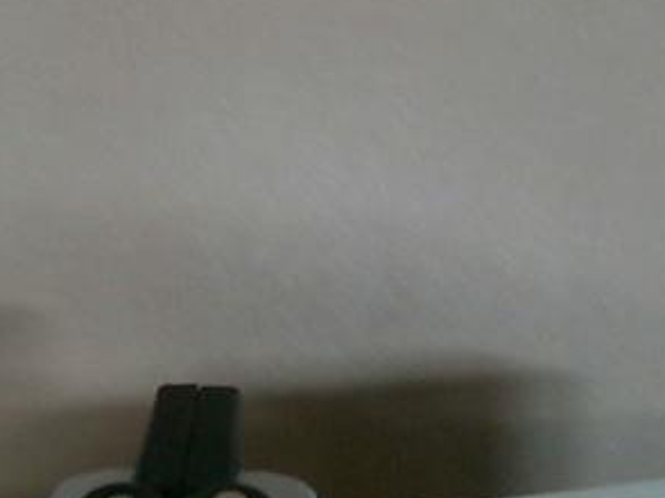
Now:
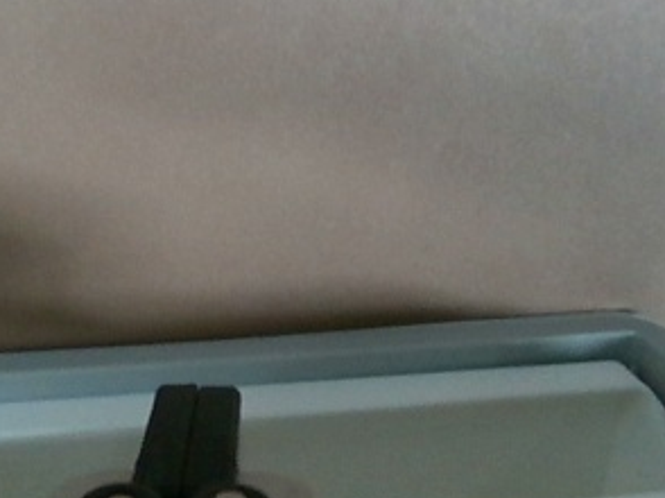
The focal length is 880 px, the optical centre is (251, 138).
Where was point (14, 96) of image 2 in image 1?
out of view
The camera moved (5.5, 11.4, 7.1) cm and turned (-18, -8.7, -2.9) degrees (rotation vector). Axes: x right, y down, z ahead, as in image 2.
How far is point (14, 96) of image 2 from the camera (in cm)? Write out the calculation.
Match in image 1: out of view, so can't triangulate
Estimated depth ~ 19.4 cm
